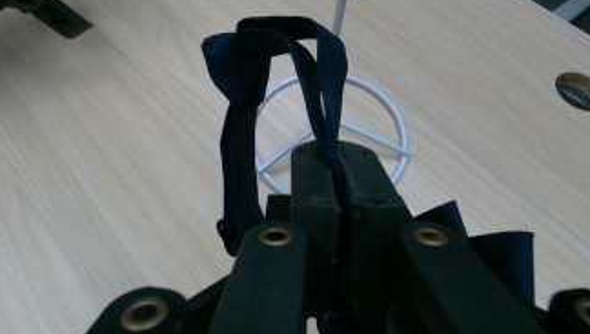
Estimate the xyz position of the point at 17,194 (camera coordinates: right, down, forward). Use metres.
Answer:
(-0.209, 0.020, 0.297)

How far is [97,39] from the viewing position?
1.236 ft

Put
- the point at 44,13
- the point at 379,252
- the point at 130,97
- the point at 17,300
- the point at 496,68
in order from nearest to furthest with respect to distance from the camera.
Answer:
the point at 379,252 → the point at 17,300 → the point at 44,13 → the point at 130,97 → the point at 496,68

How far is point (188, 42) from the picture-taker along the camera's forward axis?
0.381 meters

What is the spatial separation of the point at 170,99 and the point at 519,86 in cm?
33.2

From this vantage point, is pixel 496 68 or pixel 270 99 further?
pixel 496 68

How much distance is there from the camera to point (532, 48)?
409 millimetres

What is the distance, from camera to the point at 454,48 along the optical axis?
0.401m

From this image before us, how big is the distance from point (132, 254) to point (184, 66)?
0.178m

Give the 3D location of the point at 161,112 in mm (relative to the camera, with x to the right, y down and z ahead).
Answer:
(-116, -48, 340)

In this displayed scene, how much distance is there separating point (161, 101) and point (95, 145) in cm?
6.5

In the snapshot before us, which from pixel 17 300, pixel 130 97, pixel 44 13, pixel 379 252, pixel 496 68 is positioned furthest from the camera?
pixel 496 68

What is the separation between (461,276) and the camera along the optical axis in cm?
6.2

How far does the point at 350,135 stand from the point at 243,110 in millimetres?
220

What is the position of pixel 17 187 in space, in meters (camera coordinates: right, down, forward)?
(-0.211, 0.015, 0.300)

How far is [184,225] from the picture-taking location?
29.2 centimetres

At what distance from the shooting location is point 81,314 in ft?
0.848

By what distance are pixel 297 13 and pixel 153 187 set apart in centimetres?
23.4

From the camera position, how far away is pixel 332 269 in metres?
0.081

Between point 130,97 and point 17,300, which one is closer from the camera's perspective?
point 17,300

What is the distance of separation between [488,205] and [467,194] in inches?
0.73

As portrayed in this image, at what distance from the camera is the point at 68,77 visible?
1.156ft

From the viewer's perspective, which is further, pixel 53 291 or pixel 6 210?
pixel 6 210
